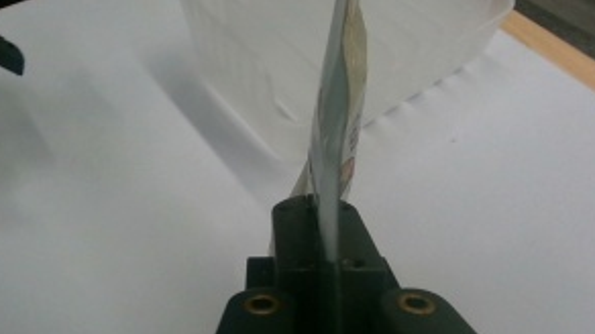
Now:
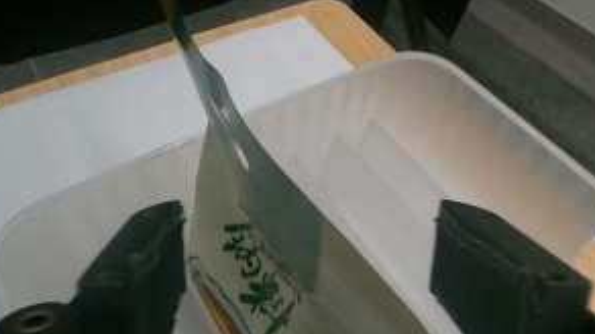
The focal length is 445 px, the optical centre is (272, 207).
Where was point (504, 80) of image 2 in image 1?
hidden
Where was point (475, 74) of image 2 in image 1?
hidden
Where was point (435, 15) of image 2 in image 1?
out of view
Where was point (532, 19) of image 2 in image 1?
out of view
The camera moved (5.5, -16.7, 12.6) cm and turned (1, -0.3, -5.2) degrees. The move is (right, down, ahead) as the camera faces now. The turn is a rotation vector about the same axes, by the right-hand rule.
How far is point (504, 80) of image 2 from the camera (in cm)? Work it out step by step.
Same point in image 1: hidden, so can't triangulate
Estimated depth: about 130.8 cm
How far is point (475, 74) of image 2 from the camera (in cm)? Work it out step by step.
Same point in image 1: hidden, so can't triangulate
Estimated depth: about 131.9 cm
